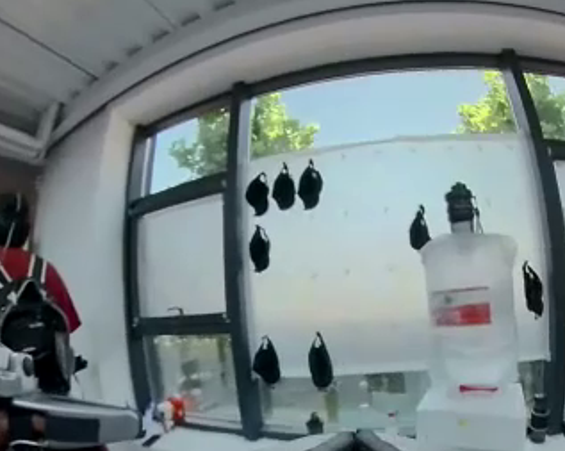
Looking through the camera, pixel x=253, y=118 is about one hundred eighty-five centimetres away.
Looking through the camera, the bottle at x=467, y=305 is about fifty-five centimetres away.
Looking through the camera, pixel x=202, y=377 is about one hundred fifty-six centimetres away.
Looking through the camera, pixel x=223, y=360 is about one hundred fifty centimetres away.
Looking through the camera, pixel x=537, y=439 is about sixty-one centimetres away.
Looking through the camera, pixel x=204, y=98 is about two hundred three centimetres away.
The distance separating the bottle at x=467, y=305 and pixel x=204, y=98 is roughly two hundred thirteen centimetres.
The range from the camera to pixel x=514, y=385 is forty-eight centimetres.
